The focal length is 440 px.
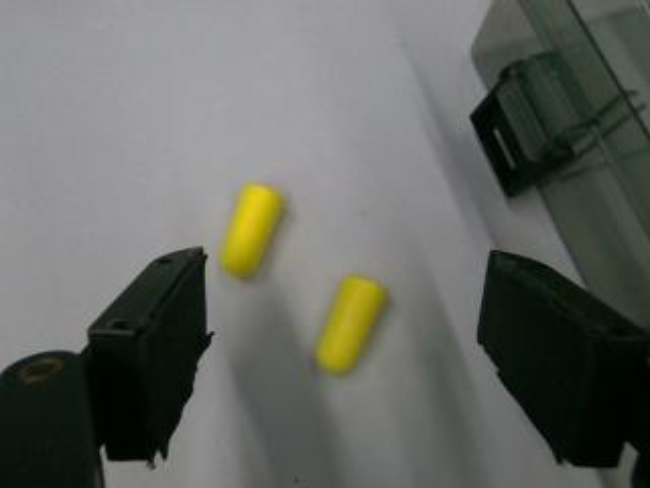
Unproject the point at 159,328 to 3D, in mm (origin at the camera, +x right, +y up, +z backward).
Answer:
(-25, -13, -65)

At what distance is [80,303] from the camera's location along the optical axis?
120 mm

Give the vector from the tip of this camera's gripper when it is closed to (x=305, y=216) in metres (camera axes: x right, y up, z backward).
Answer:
(-0.008, 0.014, -0.016)

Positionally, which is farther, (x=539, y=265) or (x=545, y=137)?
(x=545, y=137)

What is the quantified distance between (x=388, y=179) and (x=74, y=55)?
0.11 meters

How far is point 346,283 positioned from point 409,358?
0.03 metres

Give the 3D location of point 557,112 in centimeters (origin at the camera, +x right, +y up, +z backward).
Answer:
(5.2, 2.9, -10.2)

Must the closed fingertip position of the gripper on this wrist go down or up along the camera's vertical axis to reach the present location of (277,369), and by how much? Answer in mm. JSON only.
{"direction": "down", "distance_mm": 27}

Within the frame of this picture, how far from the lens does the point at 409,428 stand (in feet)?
0.37

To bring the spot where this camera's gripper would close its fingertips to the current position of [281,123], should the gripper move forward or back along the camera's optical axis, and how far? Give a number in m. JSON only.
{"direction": "forward", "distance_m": 0.023}

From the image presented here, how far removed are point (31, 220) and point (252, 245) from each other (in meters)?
0.07

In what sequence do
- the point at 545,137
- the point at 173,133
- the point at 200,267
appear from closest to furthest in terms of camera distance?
the point at 200,267
the point at 545,137
the point at 173,133

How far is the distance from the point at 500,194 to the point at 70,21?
15.2 centimetres

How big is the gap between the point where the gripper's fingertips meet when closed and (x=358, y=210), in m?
0.02

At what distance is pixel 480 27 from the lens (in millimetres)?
133

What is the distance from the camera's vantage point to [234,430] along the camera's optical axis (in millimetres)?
113

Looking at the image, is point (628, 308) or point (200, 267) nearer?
point (200, 267)

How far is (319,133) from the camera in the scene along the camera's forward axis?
0.444ft

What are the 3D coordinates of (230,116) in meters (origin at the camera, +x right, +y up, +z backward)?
(-0.030, 0.040, -0.136)

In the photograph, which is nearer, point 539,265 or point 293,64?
point 539,265

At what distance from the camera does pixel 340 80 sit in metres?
0.14

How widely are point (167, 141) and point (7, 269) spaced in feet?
0.20

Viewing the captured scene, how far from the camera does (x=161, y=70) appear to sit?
141 mm

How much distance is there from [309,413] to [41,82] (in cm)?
13.4

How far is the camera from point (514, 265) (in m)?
0.08

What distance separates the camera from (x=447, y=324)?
12.1 cm

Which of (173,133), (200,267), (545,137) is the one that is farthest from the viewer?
(173,133)
